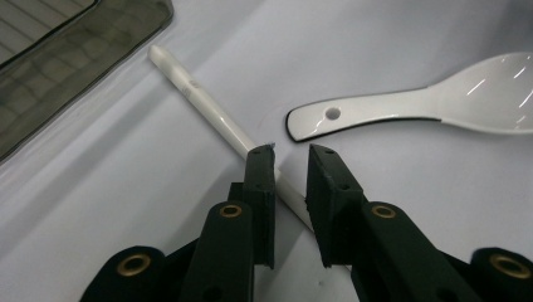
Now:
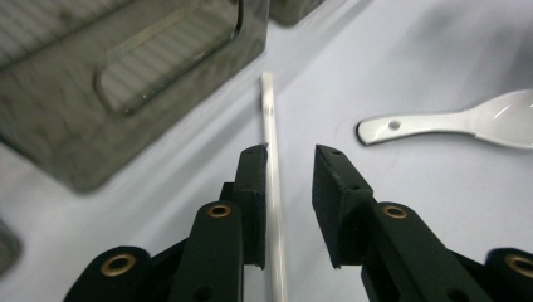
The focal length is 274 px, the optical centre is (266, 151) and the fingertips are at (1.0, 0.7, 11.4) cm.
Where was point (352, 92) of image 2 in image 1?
[286, 69]
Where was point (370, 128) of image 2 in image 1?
[302, 120]
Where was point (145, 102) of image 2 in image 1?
out of view
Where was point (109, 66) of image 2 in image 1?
out of view
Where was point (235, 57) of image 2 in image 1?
[128, 28]
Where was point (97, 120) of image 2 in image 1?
out of view
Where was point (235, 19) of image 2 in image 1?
out of view
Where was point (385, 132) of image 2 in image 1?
[320, 125]
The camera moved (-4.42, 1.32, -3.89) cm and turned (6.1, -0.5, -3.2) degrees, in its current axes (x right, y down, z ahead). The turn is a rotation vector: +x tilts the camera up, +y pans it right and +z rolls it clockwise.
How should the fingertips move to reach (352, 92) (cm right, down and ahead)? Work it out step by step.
In image 1: (286, 69)
Lens distortion: small
Corrected for the turn = (286, 69) rotated by (-6.1, 0.5, 3.2) degrees = (292, 101)
Disparity in x = 292 - 352 = -60 px
Pixels from centre = 292 - 266 = 26 px
Depth = (focal length * move right - pixels from centre * move ahead) / disparity = (274 * (-4.42) - 26 * (-3.89)) / (-60) = (-1211.08 - (-101.14)) / (-60) = -1109.94 / (-60) = 18.5 cm
Right of the camera = (x - centre x) * depth / focal length = (352 - 266) * 18.5 / 274 = 5.8 cm
Down from the camera = (y - centre y) * depth / focal length = (92 - 151) * 18.5 / 274 = -4.0 cm
Offset = (right, down, depth) - fingertips = (5.8, -4.0, 18.5) - (1.0, 0.7, 11.4) = (4.8, -4.7, 7.1) cm
Is that point where the fingertips would close? no
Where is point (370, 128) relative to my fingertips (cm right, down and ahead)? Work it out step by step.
In image 1: (302, 120)
Lens distortion: small
Corrected for the turn = (302, 120) rotated by (-6.1, 0.5, 3.2) degrees = (305, 151)
Disparity in x = 305 - 370 = -65 px
Pixels from centre = 305 - 266 = 39 px
Depth = (focal length * move right - pixels from centre * move ahead) / disparity = (274 * (-4.42) - 39 * (-3.89)) / (-65) = (-1211.08 - (-151.71)) / (-65) = -1059.37 / (-65) = 16.3 cm
Right of the camera = (x - centre x) * depth / focal length = (370 - 266) * 16.3 / 274 = 6.2 cm
Down from the camera = (y - centre y) * depth / focal length = (128 - 151) * 16.3 / 274 = -1.4 cm
Offset = (right, down, depth) - fingertips = (6.2, -1.4, 16.3) - (1.0, 0.7, 11.4) = (5.2, -2.1, 4.9) cm
Is that point where the fingertips would close? no
